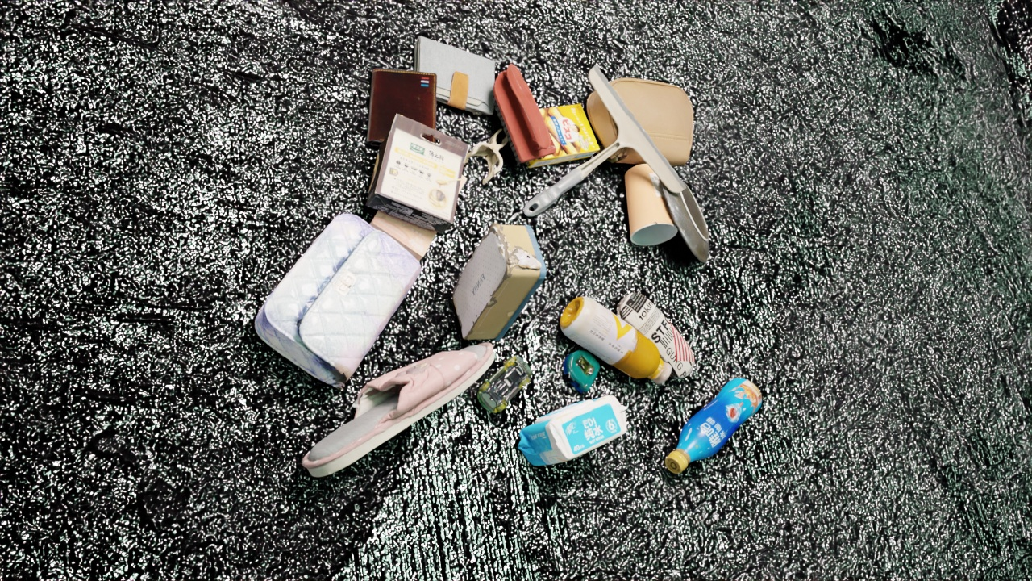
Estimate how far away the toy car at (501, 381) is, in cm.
101.4
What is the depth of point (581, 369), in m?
1.09
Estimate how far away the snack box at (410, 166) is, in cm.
100.5
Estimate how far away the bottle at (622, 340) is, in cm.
112.2
